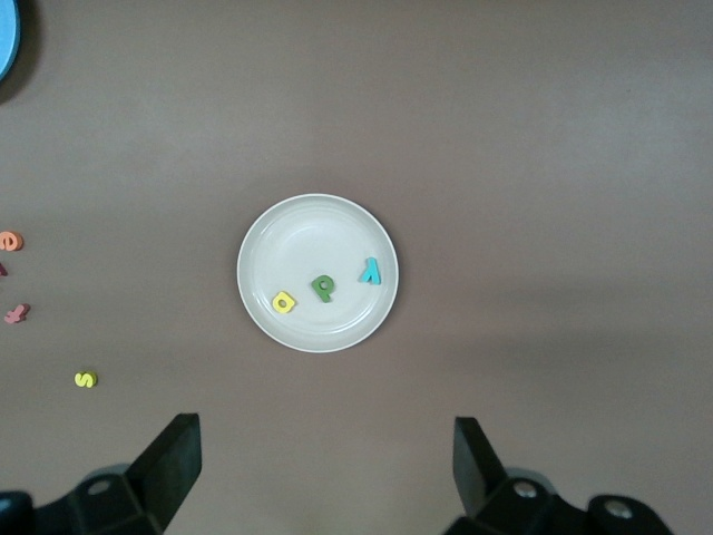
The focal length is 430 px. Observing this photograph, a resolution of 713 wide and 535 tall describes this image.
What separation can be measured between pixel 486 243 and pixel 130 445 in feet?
1.84

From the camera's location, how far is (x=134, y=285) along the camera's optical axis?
566 mm

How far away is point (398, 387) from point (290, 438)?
0.17m

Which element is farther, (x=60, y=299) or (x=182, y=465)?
(x=60, y=299)

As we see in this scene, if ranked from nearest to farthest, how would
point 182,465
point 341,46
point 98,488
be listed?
point 98,488 < point 182,465 < point 341,46

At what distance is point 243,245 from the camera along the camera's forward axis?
522 mm

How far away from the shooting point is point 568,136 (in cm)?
51.6

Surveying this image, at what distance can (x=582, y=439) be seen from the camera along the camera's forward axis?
1.890 feet

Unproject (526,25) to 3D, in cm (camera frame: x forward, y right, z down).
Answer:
(49.8, 19.5, -28.5)

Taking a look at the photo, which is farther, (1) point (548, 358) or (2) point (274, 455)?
(2) point (274, 455)

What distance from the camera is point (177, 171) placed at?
1.769 ft

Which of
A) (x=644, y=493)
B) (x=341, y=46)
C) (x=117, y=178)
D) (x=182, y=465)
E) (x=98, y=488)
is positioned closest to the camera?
(x=98, y=488)

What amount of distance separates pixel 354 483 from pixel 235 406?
198 mm

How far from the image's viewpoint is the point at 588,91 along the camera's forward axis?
0.51 meters

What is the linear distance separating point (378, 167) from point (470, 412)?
1.131 ft

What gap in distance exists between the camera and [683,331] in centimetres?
54.8

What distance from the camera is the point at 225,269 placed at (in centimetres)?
55.8

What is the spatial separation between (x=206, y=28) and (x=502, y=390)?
0.59m

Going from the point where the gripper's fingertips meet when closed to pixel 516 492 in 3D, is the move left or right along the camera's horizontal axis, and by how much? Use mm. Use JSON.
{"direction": "right", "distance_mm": 49}

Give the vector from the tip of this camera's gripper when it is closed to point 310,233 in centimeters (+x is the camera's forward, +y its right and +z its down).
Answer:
(37.6, -5.0, -10.4)

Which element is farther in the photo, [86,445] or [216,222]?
[86,445]

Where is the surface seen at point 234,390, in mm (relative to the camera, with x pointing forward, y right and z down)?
(586, -170, 165)

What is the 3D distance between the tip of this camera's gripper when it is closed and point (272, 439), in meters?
0.48

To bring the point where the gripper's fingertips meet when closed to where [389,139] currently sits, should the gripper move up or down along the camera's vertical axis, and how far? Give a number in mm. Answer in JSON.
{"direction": "up", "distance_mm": 217}

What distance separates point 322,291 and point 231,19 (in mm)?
344

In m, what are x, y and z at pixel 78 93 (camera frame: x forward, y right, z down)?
(0.528, -0.348, -0.218)

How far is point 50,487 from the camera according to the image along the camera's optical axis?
0.62 metres
